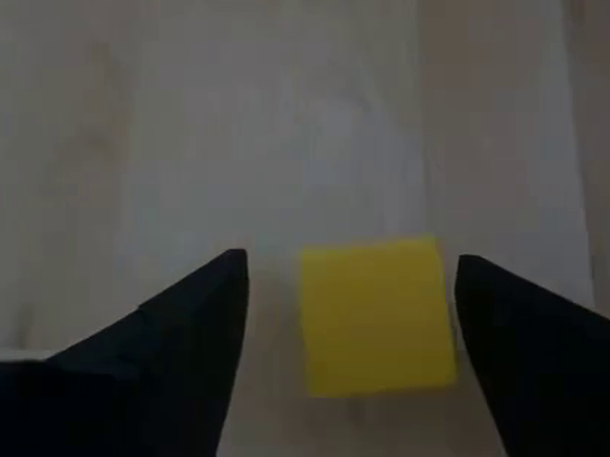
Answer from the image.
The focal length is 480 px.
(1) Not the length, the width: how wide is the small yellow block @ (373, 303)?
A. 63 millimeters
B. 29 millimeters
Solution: B. 29 millimeters
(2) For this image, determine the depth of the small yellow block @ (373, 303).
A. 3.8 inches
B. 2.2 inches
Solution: A. 3.8 inches
